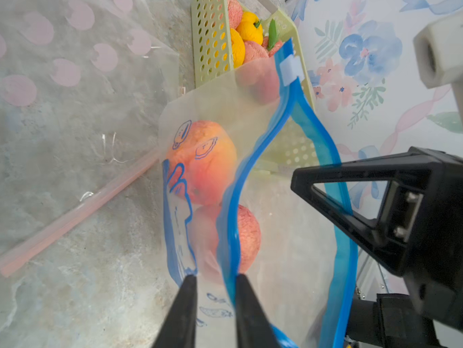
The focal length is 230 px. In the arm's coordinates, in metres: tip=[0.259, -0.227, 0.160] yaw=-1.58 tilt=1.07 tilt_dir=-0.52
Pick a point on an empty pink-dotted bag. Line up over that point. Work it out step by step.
Empty pink-dotted bag: at (37, 69)
Spot straight below the gripper: (217, 281)
Error right in the image ≈ -0.084 m
Error up in the image ≈ 0.148 m
Image right, in the arm's axes = (cos(yaw), sin(yaw)) = (cos(-1.58), sin(-1.58)) = (-0.009, -1.000)
Image up, in the arm's axes = (-sin(yaw), cos(yaw)) = (1.000, -0.009)
Move = error right × image right + error up × image up = -0.084 × (-0.009, -1.000) + 0.148 × (1.000, -0.009) = (0.149, 0.083) m
Target = tip + move = (0.259, -0.227) + (0.149, 0.083) = (0.408, -0.144) m
Distance to move = √(0.149² + 0.083²) = 0.171 m
Already lined up (within 0.02 m)? 0.171 ≥ 0.02, so no
